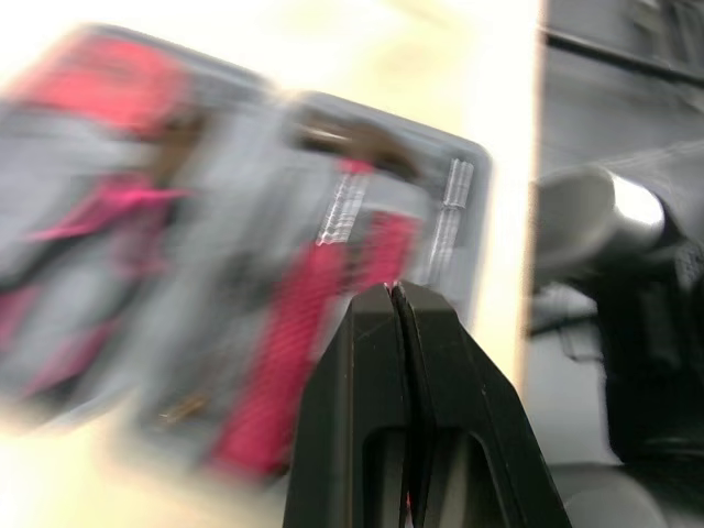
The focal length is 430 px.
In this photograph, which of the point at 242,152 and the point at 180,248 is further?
the point at 242,152

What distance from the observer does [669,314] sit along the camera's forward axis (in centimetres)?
28.5

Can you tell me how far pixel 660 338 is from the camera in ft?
0.933

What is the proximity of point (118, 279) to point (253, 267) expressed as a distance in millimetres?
57

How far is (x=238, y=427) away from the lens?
16.2cm

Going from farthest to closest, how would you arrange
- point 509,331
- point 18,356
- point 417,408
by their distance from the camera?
point 509,331
point 18,356
point 417,408

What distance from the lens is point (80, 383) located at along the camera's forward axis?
0.163 metres

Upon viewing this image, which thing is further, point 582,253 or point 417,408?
point 582,253

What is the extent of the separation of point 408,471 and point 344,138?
0.675 feet

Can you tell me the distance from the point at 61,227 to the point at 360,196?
0.140 meters

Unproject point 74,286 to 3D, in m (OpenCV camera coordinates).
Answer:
(-0.118, 0.011, 0.184)

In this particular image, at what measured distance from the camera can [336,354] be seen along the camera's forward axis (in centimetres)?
6.8

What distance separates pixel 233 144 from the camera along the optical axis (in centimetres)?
22.8

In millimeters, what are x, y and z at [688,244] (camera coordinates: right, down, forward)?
(237, -11, 304)

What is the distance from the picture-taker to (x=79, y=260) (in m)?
0.189

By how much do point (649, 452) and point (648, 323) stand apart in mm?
83

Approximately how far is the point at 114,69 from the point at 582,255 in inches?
13.66

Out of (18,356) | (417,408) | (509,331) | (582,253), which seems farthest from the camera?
(582,253)

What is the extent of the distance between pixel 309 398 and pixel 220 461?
0.111 m

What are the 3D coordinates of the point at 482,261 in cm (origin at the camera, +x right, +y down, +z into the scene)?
(6.4, 0.0, 21.5)

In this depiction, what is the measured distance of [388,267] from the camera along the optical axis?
0.672ft

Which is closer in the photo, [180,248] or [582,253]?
[180,248]

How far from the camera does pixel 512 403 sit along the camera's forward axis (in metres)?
0.061
